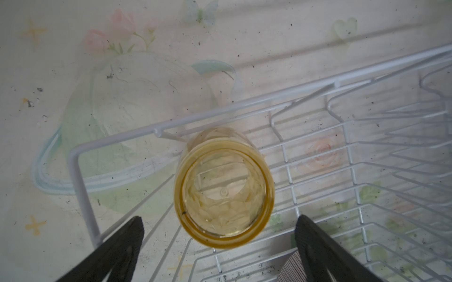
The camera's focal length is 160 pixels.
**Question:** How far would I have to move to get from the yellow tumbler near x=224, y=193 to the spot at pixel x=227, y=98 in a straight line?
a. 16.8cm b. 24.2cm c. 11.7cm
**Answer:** c

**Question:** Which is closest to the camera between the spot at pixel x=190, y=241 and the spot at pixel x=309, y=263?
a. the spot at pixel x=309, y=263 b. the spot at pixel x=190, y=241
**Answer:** a

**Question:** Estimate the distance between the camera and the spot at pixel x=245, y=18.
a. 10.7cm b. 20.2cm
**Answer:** b

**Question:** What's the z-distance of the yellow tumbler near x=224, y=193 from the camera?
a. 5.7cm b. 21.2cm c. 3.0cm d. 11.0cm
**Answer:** b

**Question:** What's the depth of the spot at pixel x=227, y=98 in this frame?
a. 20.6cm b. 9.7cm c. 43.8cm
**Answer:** a

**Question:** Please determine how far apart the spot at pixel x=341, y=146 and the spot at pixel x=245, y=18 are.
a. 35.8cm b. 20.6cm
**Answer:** b

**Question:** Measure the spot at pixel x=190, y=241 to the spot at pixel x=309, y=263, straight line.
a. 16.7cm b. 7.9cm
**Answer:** a

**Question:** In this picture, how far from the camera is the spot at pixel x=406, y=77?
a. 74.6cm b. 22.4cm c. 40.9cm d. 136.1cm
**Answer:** b

